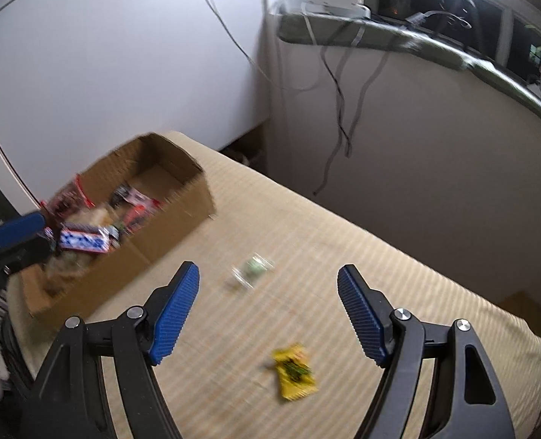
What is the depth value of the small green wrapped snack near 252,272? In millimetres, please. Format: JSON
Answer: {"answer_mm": 226}
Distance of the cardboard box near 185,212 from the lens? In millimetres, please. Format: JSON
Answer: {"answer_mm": 228}
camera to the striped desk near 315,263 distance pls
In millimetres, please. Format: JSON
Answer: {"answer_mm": 228}
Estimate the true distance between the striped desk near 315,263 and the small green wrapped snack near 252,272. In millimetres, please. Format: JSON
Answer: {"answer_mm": 64}
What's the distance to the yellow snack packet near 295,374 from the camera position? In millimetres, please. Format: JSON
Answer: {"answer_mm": 159}
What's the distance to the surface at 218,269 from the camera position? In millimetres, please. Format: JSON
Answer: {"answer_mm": 229}
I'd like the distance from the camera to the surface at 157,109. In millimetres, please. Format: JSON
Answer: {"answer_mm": 379}
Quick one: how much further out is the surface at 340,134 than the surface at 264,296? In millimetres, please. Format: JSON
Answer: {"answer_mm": 322}
